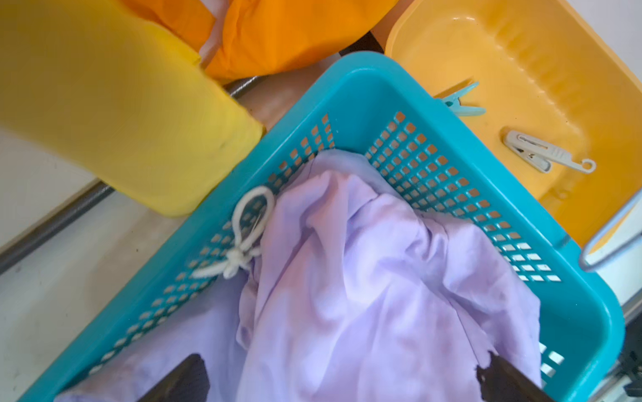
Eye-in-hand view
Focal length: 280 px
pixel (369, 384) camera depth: 16.0 centimeters
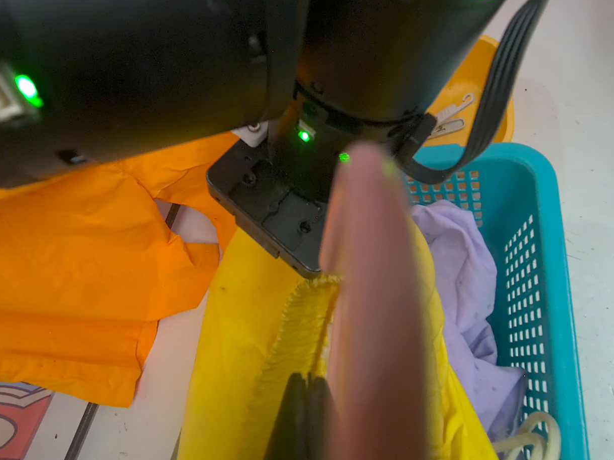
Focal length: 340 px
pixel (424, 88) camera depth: 9.7 centimeters
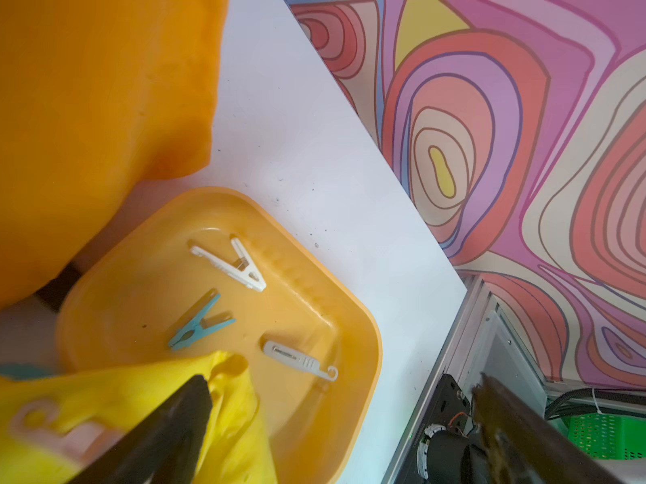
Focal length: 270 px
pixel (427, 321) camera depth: 42.5 centimeters
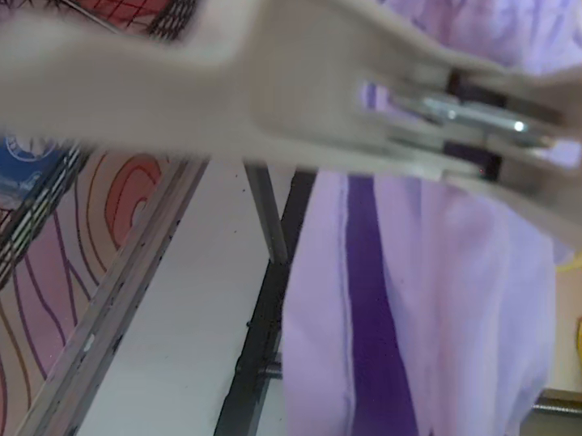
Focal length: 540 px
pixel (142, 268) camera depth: 62.4 centimeters
